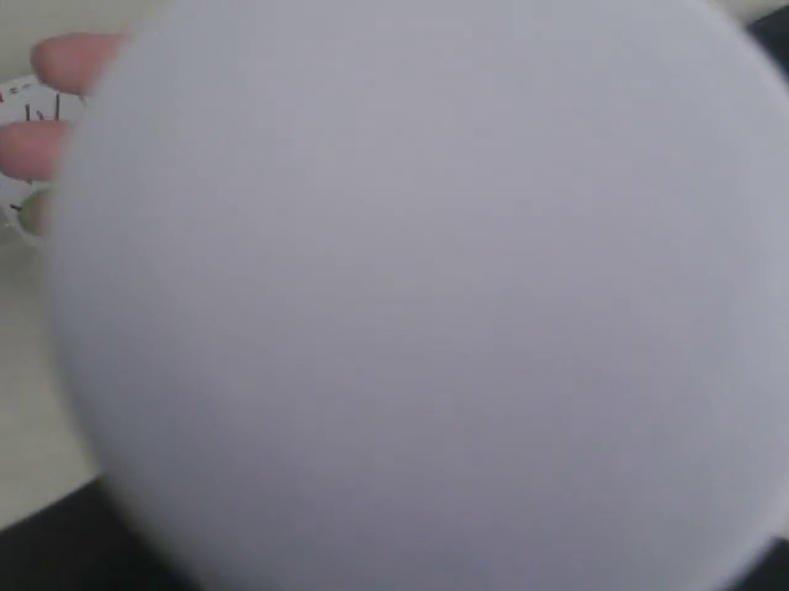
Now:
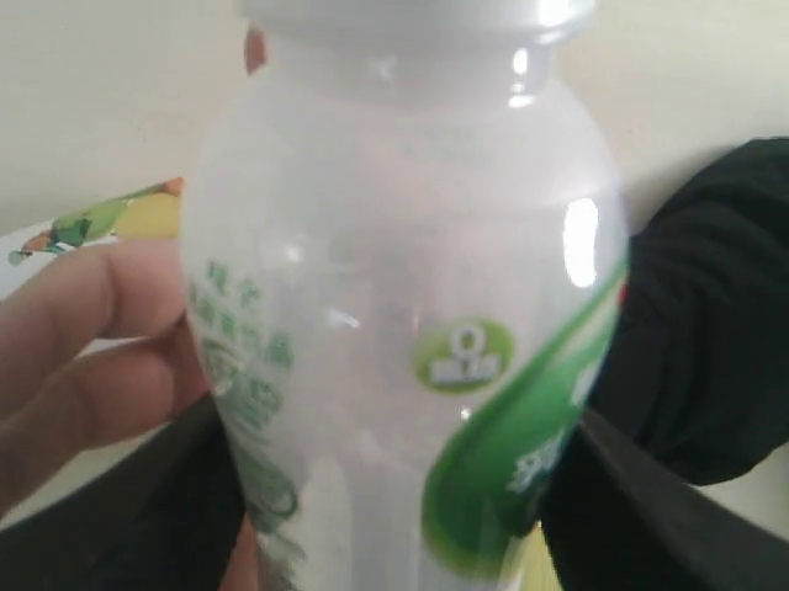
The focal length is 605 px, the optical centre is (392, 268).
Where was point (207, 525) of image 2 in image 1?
on the gripper
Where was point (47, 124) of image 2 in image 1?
out of view
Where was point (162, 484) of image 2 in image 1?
on the gripper
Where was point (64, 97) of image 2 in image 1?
out of view
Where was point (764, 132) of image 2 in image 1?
out of view
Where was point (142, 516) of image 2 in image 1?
on the gripper
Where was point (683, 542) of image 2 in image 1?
on the gripper
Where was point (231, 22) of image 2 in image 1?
out of view
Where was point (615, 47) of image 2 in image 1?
out of view
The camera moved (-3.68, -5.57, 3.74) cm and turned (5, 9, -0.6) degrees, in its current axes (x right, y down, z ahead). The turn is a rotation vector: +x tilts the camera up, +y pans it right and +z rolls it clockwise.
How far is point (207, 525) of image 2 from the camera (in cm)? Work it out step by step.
In image 1: it moves with the camera, so can't triangulate
Depth by eye ≈ 9.5 cm
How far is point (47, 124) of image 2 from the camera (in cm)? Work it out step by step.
In image 1: out of view, so can't triangulate
Depth by eye ≈ 24.1 cm
